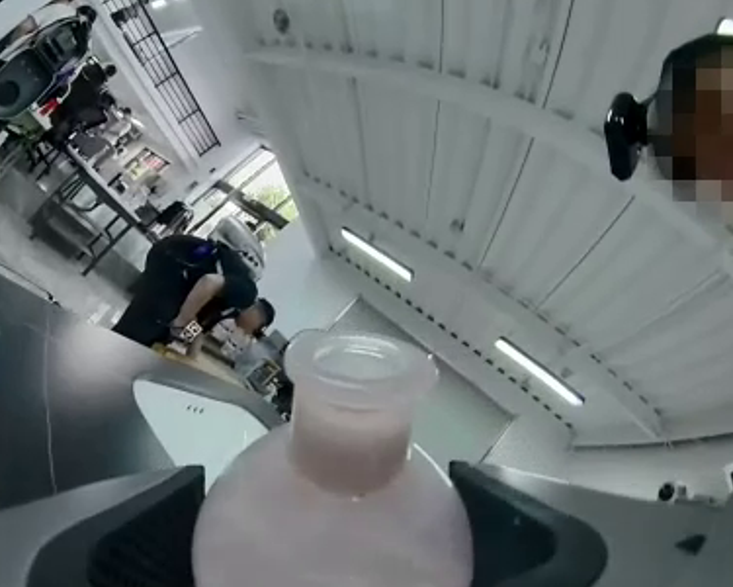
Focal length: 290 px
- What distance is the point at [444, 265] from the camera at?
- Roughly 3.37m.
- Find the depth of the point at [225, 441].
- Roughly 0.52m.
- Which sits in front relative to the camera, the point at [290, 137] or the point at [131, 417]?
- The point at [131, 417].
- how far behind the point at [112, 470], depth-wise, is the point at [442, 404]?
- Roughly 4.43m.
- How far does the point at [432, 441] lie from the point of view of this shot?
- Roughly 4.33m.
